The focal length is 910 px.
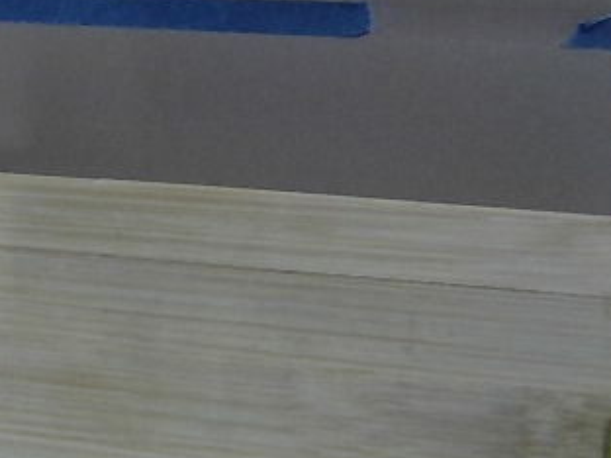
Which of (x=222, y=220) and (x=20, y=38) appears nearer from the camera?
(x=222, y=220)

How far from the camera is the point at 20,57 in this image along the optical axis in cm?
26.0

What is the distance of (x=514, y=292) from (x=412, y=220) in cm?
3.0

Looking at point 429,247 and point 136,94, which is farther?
point 136,94

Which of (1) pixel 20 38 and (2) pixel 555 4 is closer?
(2) pixel 555 4

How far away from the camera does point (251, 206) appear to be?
0.769 ft

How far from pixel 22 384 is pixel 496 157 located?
13.9 centimetres

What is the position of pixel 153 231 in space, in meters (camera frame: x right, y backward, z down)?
(-0.040, -0.238, 0.001)

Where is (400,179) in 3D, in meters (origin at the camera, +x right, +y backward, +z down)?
(0.026, -0.244, -0.013)

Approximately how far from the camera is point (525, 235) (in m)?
0.224

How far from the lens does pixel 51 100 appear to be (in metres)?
0.258

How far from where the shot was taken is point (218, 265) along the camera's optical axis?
0.236 metres

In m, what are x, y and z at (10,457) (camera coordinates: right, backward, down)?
(-0.077, -0.244, 0.059)

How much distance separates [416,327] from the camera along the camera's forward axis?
0.228 metres

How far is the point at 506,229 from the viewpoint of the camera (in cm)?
22.4

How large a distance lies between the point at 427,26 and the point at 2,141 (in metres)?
0.126

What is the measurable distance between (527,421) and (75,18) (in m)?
0.164

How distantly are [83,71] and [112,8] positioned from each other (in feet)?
0.065

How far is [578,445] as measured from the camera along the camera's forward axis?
0.222 metres

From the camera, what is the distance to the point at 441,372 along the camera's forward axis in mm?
227

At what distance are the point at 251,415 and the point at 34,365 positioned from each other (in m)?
0.060
